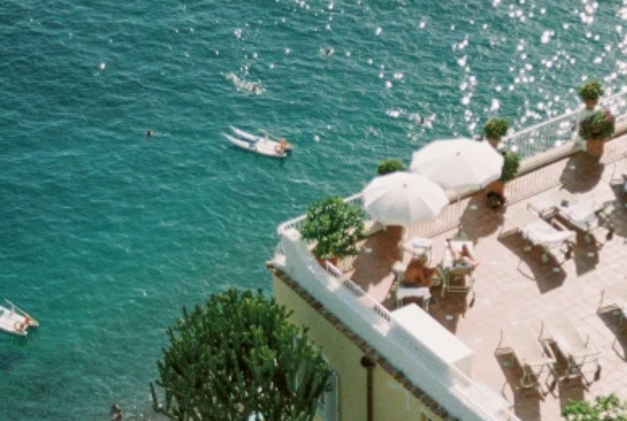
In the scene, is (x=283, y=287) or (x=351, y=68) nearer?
(x=283, y=287)

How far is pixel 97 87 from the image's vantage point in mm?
62865

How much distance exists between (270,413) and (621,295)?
25.3ft

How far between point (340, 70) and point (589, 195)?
29054mm

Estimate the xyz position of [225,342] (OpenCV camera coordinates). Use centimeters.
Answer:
(-180, 272, 3115)

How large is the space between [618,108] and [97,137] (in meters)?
20.5

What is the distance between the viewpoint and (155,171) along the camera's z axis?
59.1 metres

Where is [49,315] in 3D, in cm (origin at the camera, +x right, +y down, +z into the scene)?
(-921, 368, 5348)

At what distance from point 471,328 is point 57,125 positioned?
33539 millimetres

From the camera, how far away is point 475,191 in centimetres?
3496

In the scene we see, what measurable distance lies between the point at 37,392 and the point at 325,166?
47.0 ft

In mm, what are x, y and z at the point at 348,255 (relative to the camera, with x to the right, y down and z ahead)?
(748, 974, 32657)

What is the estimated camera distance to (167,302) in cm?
5351

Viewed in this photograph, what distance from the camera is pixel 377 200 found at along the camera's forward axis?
32360 millimetres

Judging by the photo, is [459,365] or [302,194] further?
[302,194]

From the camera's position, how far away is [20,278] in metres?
54.9

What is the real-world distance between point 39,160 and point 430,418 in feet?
109

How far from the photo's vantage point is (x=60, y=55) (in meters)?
64.4

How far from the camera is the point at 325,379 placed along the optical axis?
105 ft

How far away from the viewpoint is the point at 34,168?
195 ft

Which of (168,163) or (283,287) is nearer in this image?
(283,287)
